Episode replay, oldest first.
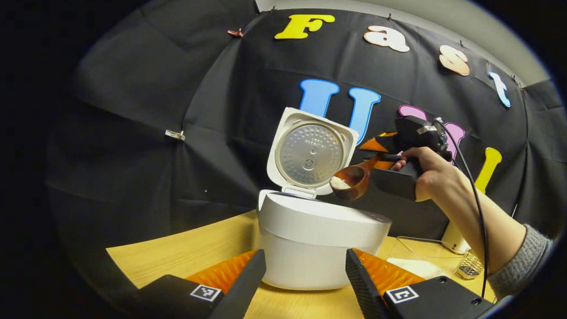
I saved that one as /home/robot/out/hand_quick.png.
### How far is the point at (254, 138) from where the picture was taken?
32.5 inches from the camera.

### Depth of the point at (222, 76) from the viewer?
Depth: 32.3 inches.

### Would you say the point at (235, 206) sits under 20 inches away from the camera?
no

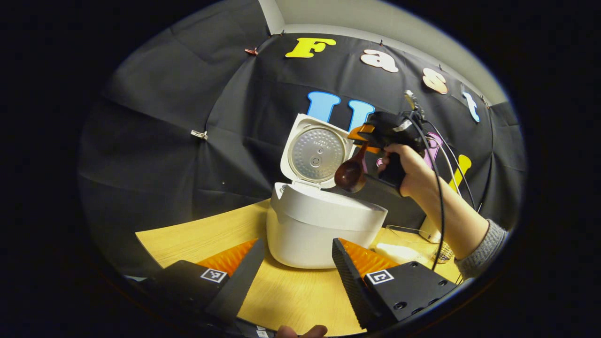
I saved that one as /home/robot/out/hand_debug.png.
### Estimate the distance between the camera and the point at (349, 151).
Maybe 21.2 inches.

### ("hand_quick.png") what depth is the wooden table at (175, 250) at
Depth: 10.3 inches.

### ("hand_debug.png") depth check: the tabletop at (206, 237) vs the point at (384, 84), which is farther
It would be the point at (384, 84).

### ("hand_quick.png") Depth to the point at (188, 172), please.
I'd say 30.4 inches.

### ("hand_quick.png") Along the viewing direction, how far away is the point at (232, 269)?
Roughly 3.9 inches.

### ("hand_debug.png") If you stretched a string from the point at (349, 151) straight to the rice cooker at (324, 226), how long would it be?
Estimated: 15.4 inches.

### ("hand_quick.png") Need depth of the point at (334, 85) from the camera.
The point at (334, 85) sits about 26.7 inches away.

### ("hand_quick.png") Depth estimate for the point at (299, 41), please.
Roughly 28.6 inches from the viewpoint.

